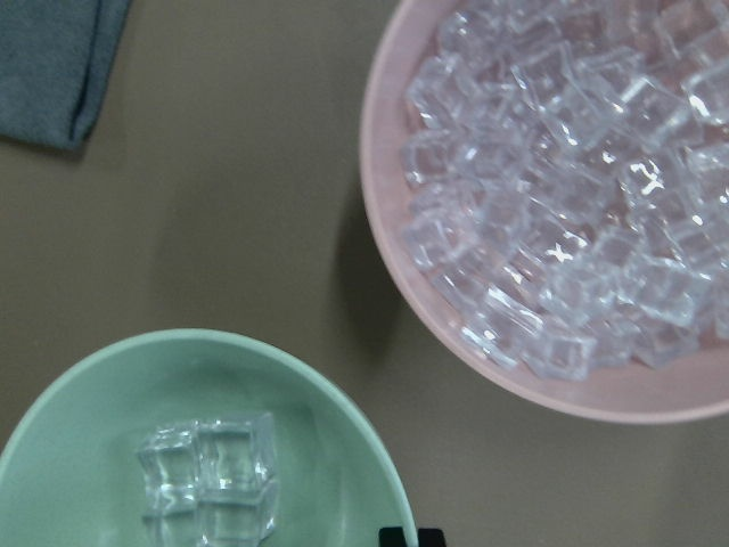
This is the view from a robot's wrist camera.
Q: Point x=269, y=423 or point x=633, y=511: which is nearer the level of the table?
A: It's point x=633, y=511.
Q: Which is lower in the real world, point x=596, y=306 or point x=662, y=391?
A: Point x=596, y=306 is lower.
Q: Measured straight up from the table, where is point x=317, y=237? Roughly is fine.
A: It's 0 inches up.
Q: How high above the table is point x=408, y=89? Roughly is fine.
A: It's 2 inches up.
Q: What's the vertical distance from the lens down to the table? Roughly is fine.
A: The camera is at 11 inches.
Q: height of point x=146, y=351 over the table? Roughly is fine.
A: It's 5 inches up.
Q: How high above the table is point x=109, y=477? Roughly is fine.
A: Its height is 4 inches.
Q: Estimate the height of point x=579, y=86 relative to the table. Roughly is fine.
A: Its height is 2 inches.
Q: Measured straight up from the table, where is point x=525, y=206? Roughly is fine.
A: Its height is 2 inches.
